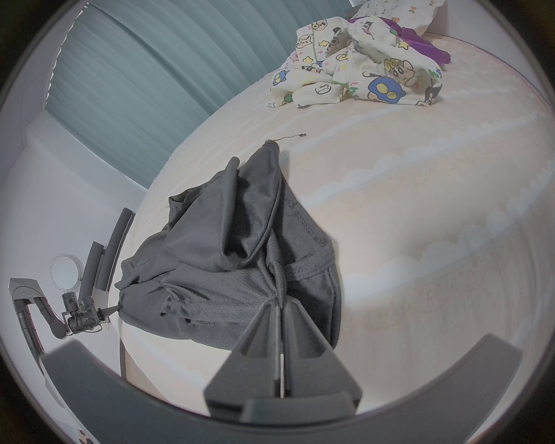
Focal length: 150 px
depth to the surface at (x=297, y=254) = 10.4cm
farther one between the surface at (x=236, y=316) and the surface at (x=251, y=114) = the surface at (x=251, y=114)
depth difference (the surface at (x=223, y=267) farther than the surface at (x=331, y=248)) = 2.2cm
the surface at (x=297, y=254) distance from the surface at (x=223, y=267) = 6.0cm
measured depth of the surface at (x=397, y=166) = 9.3cm
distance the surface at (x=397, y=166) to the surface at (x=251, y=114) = 37.6cm
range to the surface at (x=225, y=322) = 10.7cm
